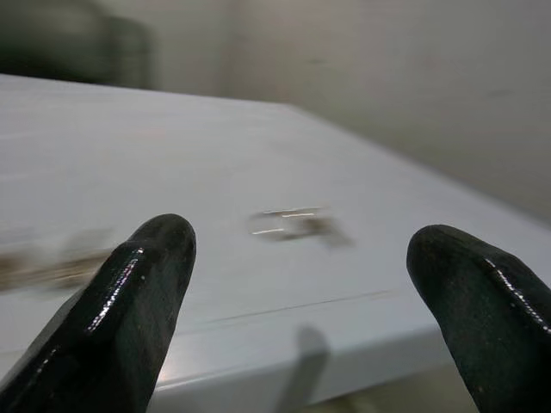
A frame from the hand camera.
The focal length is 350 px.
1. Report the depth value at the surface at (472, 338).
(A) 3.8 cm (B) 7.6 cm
(B) 7.6 cm
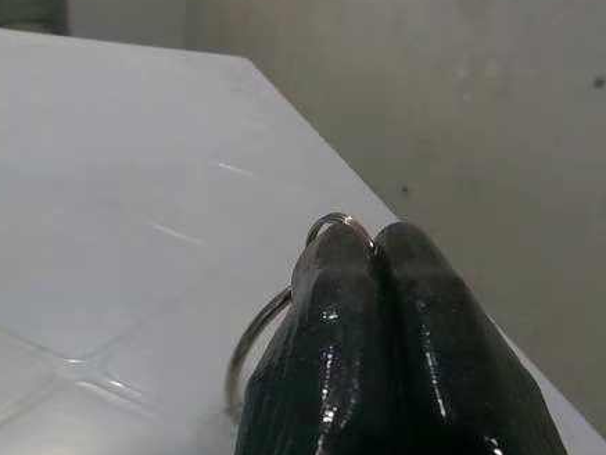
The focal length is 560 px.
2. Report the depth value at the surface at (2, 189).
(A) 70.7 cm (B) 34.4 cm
(B) 34.4 cm
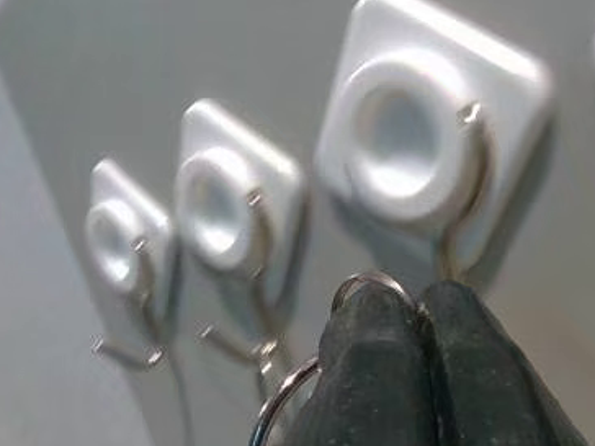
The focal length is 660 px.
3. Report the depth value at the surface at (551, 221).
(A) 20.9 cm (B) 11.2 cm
(B) 11.2 cm
